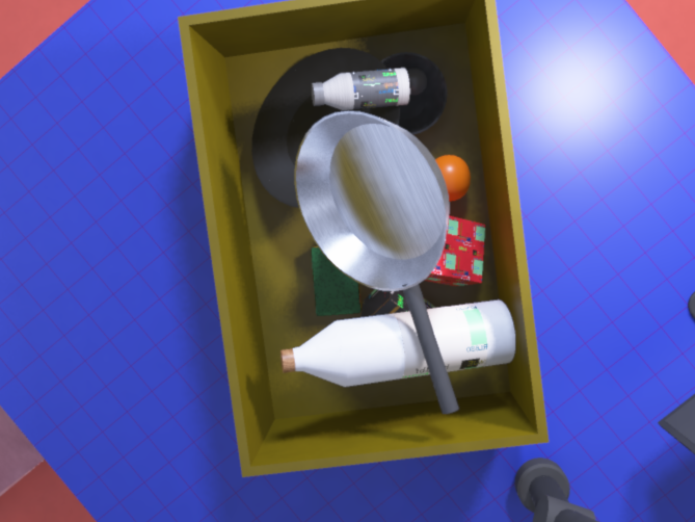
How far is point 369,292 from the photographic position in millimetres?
1193

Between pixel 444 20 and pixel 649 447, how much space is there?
73.0cm

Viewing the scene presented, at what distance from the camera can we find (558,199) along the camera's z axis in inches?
46.04

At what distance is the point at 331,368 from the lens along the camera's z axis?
0.989 meters

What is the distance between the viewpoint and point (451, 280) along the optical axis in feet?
3.641

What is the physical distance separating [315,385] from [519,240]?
0.429 m

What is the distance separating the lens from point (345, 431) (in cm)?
110.2

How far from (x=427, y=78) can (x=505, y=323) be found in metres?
0.393

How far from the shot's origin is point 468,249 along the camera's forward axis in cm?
110.2

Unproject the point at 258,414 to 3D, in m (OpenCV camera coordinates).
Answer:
(-0.128, 0.219, 1.091)

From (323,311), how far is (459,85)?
405 mm

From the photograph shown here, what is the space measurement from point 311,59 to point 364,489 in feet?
2.227

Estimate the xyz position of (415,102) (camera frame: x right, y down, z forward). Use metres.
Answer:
(0.104, -0.244, 1.162)

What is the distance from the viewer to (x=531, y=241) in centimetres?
117.7

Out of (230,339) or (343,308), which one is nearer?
(230,339)

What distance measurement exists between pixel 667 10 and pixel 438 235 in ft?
4.374

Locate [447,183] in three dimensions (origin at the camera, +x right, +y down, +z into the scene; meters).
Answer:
(0.146, -0.113, 1.107)

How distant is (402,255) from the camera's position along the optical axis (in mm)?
1006

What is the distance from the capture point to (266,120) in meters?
1.171
